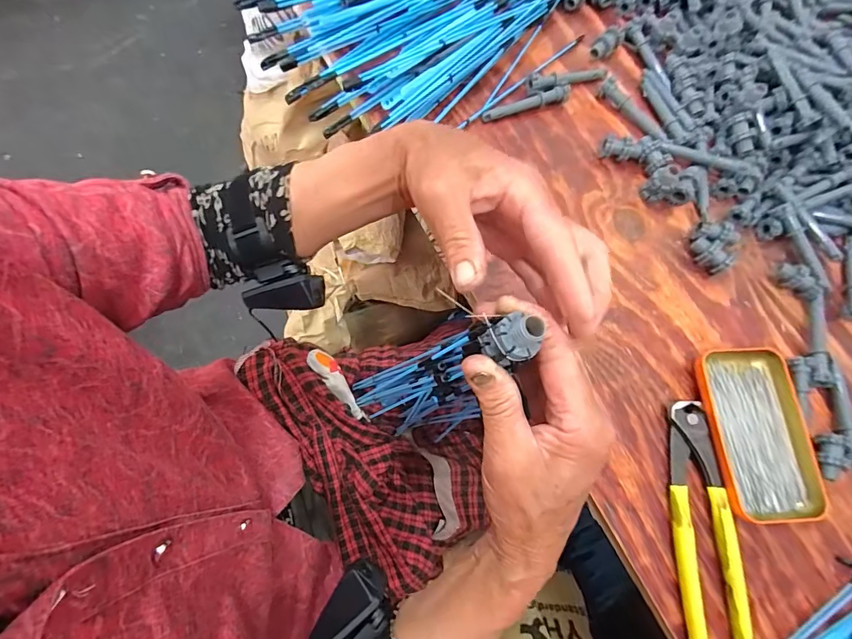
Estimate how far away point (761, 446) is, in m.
0.362
